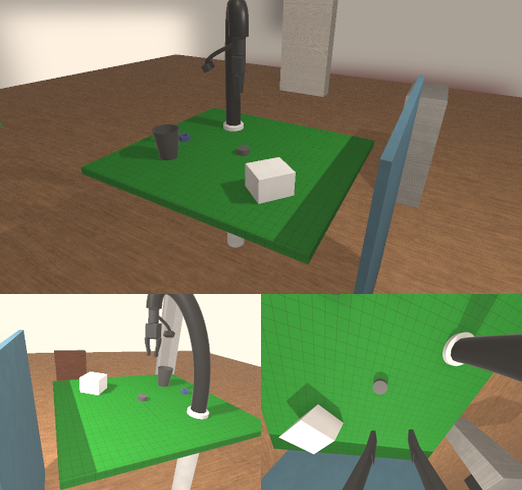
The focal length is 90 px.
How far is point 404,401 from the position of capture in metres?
0.35

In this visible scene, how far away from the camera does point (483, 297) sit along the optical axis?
237 mm

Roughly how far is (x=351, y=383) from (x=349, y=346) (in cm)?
10.7

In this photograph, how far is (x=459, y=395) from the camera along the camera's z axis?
365 millimetres

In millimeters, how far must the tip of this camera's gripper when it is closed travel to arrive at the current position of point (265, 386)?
426

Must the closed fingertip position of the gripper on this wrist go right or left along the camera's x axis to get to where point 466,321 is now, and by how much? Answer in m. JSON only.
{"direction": "right", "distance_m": 0.206}

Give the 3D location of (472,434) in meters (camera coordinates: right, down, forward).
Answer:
(0.885, 0.473, 1.027)

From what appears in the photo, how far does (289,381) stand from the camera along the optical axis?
28.4 cm

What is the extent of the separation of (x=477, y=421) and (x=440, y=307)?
5.857 feet

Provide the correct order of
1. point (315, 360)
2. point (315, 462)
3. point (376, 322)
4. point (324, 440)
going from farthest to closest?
point (315, 462) > point (324, 440) > point (315, 360) > point (376, 322)

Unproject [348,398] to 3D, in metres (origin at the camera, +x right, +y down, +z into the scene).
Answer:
(-0.150, 0.022, 0.327)

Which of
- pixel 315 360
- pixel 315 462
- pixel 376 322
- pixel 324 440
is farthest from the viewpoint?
pixel 315 462

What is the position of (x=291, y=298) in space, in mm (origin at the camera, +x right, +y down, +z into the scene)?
(-222, -207, 207)

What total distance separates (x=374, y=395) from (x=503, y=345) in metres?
0.31

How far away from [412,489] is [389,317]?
0.78m

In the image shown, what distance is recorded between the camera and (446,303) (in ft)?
0.78

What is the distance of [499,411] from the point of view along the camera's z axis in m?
1.35

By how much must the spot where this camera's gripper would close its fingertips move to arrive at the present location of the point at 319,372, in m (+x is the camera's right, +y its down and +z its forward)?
(-0.218, -0.111, 0.166)

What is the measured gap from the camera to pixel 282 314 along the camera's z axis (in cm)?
21.7

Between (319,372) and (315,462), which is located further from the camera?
(315,462)

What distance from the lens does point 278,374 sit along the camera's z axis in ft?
0.89

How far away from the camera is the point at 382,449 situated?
46.8 centimetres

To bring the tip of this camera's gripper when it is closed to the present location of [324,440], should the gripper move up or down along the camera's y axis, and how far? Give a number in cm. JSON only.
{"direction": "down", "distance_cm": 10.1}

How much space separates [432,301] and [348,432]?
51.6cm

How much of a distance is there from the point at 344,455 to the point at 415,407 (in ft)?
1.71

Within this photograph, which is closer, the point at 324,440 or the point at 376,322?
the point at 376,322

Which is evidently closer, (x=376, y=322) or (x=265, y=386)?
(x=376, y=322)
